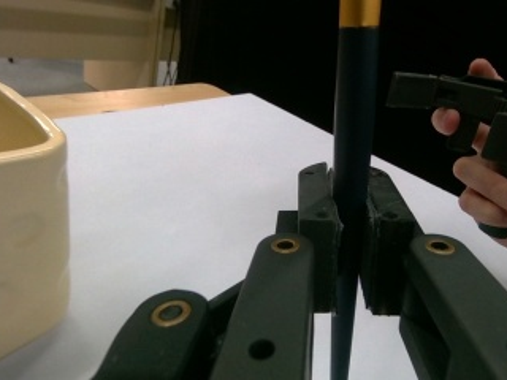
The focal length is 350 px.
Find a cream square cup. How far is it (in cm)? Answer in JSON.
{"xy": [19, 225], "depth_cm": 13.3}
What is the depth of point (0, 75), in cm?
182.3
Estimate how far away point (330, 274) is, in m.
0.082
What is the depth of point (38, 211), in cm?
13.7
